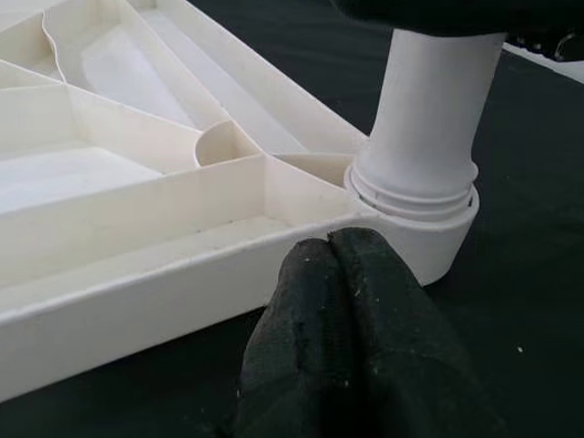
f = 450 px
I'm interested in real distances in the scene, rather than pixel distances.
dist the point at (129, 62) to the point at (129, 304): 28 cm.
the point at (129, 304) camera range: 15 cm.
measured depth of the point at (535, 216): 24 cm.
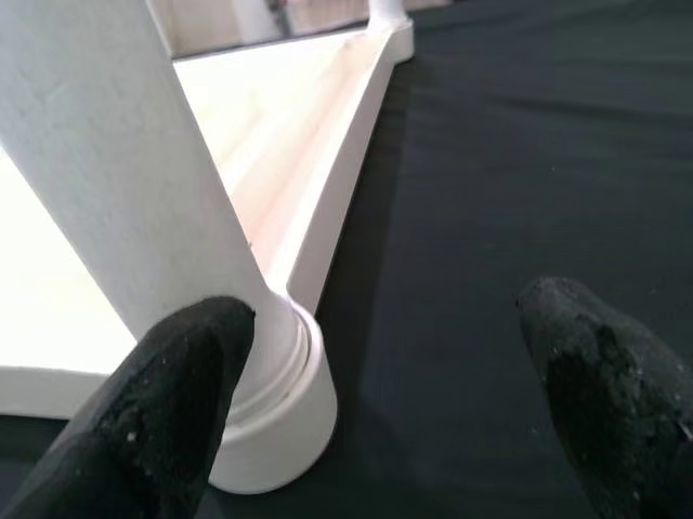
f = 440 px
dist the point at (159, 357) to the point at (30, 49): 5 cm.
the point at (209, 169) camera range: 10 cm.
measured depth of the point at (428, 95): 41 cm.
